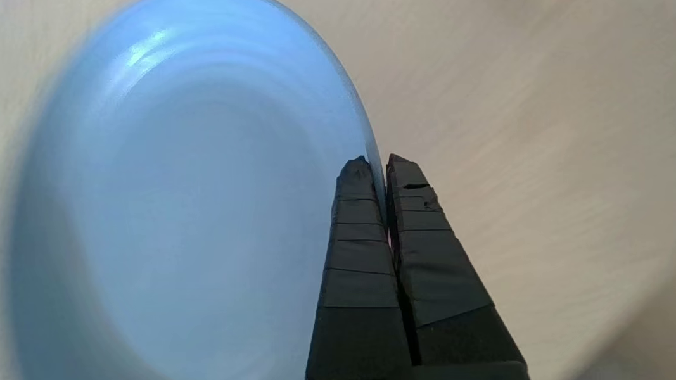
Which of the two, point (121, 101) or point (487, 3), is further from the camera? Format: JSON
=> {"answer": "point (487, 3)"}
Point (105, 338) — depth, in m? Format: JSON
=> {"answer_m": 0.187}
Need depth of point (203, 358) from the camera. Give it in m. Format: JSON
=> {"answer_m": 0.177}
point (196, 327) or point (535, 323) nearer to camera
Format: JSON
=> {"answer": "point (196, 327)"}
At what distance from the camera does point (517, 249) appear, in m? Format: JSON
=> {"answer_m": 0.231}
